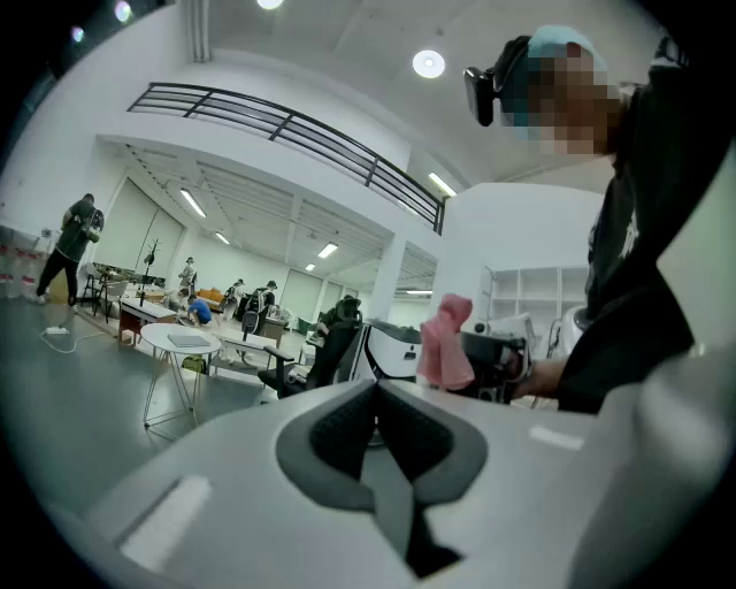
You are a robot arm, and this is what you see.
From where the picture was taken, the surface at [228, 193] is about 2.51 meters away.
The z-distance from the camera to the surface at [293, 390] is 1.09 meters.
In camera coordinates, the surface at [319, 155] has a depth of 2.12 meters.
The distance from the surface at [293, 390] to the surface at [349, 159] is 3.04 meters.
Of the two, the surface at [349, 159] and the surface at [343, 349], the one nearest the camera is the surface at [343, 349].
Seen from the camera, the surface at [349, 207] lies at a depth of 2.15 meters.
